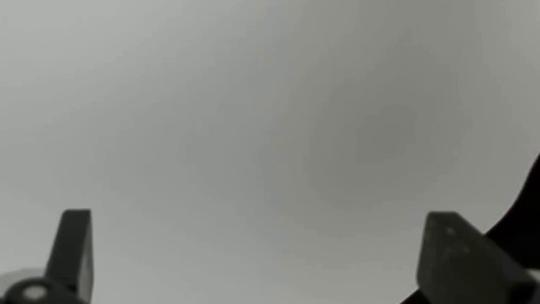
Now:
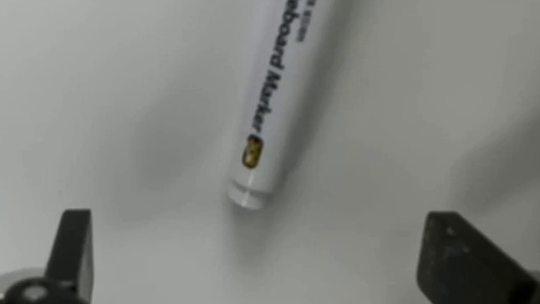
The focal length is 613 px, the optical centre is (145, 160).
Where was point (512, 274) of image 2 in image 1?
on the gripper
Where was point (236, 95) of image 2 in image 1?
out of view
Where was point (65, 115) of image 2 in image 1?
out of view
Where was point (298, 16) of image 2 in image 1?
out of view
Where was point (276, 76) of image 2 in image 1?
out of view
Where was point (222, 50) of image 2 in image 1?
out of view
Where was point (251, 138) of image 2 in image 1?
out of view
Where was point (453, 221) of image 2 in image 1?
on the gripper
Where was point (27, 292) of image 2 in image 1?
on the gripper
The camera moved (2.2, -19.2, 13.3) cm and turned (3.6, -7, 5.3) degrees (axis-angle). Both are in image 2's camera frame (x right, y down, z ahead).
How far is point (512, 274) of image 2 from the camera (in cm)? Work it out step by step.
Match in image 1: it moves with the camera, so can't triangulate
Estimated depth ≈ 12.6 cm
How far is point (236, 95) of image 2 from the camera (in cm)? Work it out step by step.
Match in image 1: out of view, so can't triangulate
Estimated depth ≈ 16.1 cm
